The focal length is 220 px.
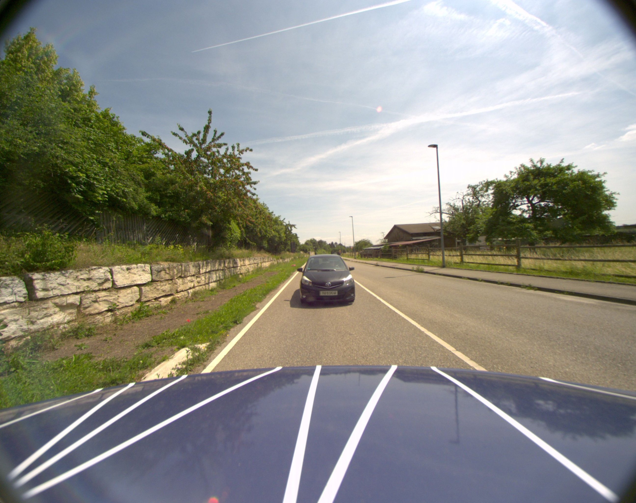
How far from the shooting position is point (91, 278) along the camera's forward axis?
4.76 m

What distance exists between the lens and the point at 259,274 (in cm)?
1755

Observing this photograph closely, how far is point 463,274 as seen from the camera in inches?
469

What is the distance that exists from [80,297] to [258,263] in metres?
13.9

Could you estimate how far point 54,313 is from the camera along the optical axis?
4.03 metres

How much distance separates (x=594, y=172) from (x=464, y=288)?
1741 centimetres

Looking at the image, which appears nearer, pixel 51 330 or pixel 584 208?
pixel 51 330

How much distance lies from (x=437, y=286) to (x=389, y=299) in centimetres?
337

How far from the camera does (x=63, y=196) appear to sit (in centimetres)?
600

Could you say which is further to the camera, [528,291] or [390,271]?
[390,271]

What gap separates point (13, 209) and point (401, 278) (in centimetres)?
1381

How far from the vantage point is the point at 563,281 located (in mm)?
8247

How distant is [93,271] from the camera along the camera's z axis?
5003 mm

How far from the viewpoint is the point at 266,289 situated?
34.0 feet

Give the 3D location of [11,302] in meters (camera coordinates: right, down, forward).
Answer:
(-4.81, 0.76, 3.50)

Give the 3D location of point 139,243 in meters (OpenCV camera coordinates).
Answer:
(-7.07, -0.41, 8.76)

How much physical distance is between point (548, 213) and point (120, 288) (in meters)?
25.5

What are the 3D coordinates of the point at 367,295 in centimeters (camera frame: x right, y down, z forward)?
(180, 155, 835)

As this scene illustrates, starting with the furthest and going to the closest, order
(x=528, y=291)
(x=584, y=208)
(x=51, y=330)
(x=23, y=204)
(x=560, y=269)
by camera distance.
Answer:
(x=584, y=208), (x=560, y=269), (x=528, y=291), (x=23, y=204), (x=51, y=330)

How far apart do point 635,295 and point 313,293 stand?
881 cm

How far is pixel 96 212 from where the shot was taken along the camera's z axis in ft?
22.3

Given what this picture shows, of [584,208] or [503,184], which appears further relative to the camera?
[503,184]

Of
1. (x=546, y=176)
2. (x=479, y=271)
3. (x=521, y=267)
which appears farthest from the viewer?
(x=546, y=176)
